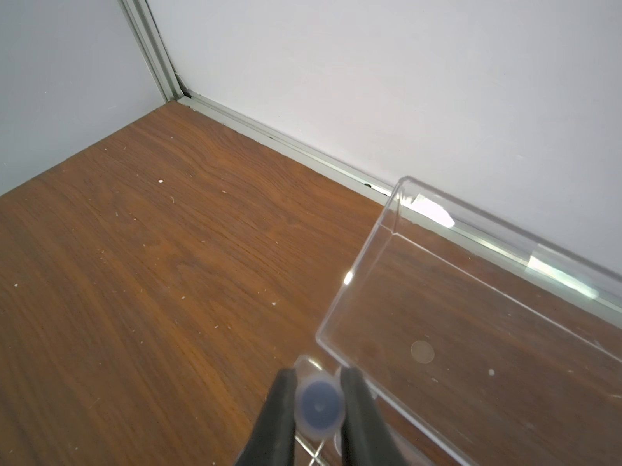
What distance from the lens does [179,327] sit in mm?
255

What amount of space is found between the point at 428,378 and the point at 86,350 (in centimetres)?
31.5

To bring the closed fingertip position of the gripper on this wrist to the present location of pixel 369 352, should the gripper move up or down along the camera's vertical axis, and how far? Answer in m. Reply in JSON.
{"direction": "down", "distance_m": 0.054}

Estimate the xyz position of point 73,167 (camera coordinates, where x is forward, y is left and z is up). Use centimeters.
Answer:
(39.5, 36.9, 9.5)

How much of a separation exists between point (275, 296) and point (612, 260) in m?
0.320

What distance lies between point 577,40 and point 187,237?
0.379 meters

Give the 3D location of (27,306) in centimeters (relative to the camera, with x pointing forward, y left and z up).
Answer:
(26.4, 29.6, -7.1)

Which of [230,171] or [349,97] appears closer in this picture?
[349,97]

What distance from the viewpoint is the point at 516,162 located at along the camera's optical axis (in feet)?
0.794

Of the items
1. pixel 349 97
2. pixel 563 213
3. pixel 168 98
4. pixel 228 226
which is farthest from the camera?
pixel 168 98

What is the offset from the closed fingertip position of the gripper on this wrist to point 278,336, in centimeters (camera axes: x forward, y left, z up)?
(15.7, 3.0, -4.3)

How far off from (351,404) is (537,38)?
25.2cm

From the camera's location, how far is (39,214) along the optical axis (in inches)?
13.27

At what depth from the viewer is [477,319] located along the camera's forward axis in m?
0.260

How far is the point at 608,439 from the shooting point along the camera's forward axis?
0.671 feet

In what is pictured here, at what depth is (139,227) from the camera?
12.84 inches

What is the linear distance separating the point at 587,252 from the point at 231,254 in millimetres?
362

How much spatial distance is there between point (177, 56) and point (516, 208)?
21.50 inches

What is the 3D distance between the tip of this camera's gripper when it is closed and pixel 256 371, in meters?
0.160

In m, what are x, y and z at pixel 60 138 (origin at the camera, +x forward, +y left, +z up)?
(0.400, 0.394, 0.138)

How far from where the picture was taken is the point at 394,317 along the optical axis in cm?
26.5

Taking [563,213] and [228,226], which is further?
[228,226]

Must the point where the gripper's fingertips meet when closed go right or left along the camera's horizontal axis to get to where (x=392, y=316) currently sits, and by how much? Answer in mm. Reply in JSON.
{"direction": "right", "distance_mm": 83}

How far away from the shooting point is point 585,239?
0.248 metres

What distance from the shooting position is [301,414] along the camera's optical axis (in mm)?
92

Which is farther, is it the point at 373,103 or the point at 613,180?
the point at 373,103

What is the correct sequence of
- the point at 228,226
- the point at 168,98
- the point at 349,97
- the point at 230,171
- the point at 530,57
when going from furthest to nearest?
the point at 168,98 → the point at 230,171 → the point at 228,226 → the point at 349,97 → the point at 530,57
